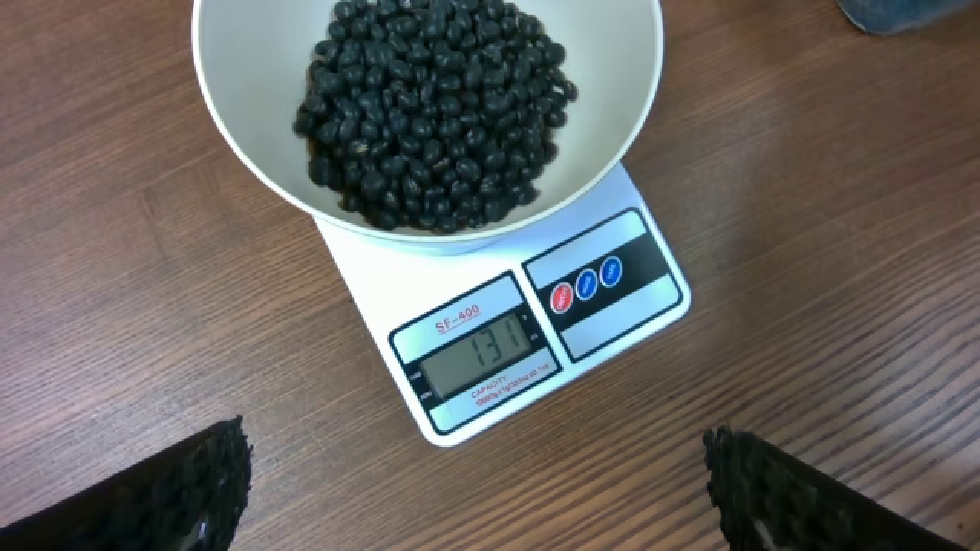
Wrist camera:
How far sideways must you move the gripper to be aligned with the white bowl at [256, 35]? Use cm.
Left 9.6 centimetres
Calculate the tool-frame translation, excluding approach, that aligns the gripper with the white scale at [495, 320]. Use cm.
Right 0.2 centimetres, down 5.4 centimetres
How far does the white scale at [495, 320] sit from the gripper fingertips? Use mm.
148 millimetres
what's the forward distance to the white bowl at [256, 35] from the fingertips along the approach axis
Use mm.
154 millimetres
